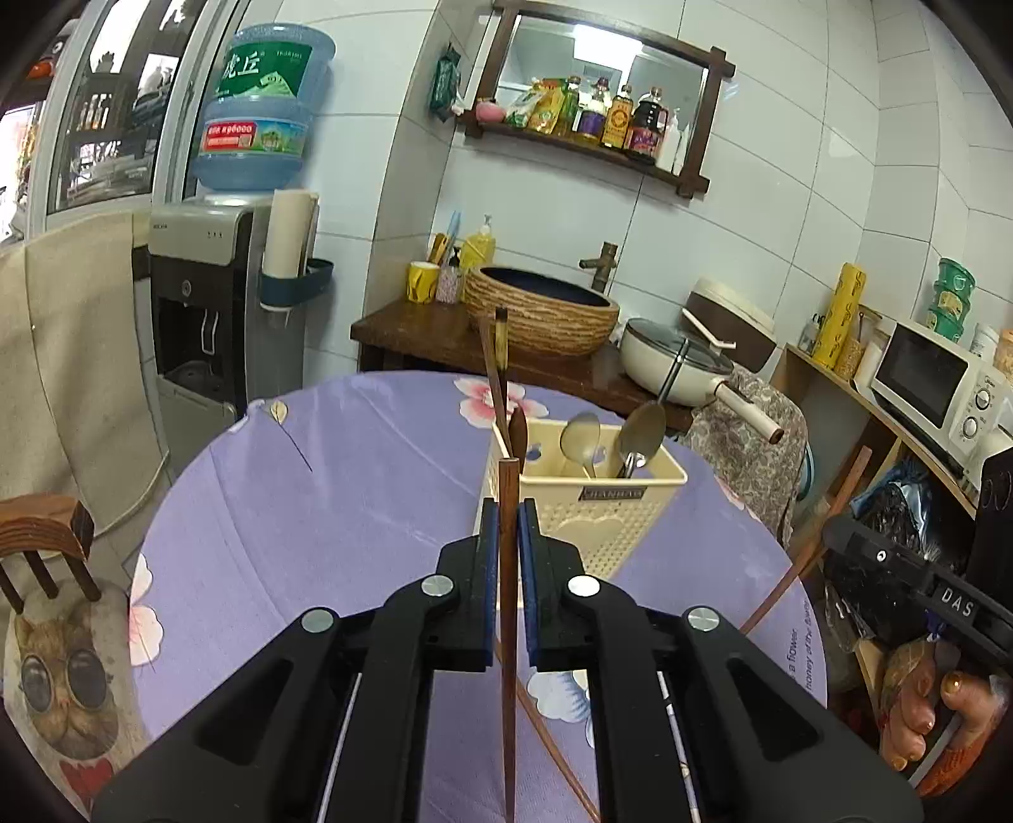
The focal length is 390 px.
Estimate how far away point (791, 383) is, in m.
1.147
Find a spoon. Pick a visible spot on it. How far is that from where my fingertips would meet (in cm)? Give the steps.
Where the fingertips would meet: pixel (505, 511), depth ≈ 13.1 cm
Spoon: pixel (578, 441), depth ≈ 28.3 cm
Ahead = object depth − fingertip depth = 28.3 − 13.1 = 15.2 cm
Right of the fingertips ≈ 5.3 cm
Down from the fingertips ≈ -1.1 cm
Straight-line distance = √(ahead² + right² + down²) = √(15.2² + 5.3² + (-1.1)²) = 16.1 cm
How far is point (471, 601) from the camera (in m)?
0.077
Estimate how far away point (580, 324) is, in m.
0.797
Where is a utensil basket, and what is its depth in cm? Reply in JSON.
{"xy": [603, 515], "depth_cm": 26.1}
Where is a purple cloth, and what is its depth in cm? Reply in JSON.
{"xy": [254, 538], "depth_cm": 28.5}
